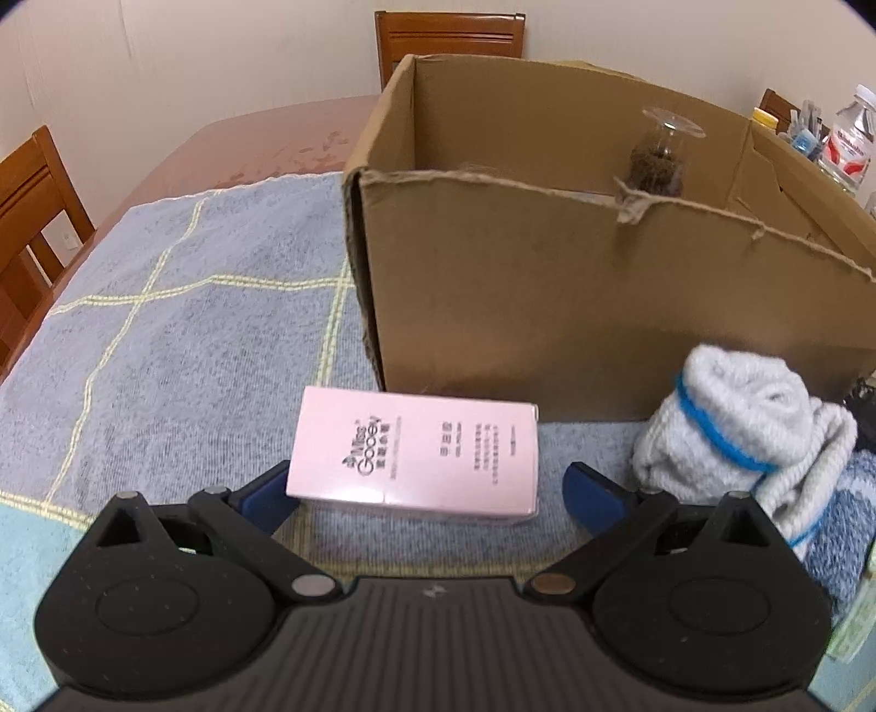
Is the 9 centimeters opening of the gripper too small for the pink carton seen at 421,453?
1. No
2. Yes
-> 1
Choose up or down. In the frame, which way is the pink carton seen at 421,453 from the cardboard box seen at 500,282?
1. up
2. down
-> 2
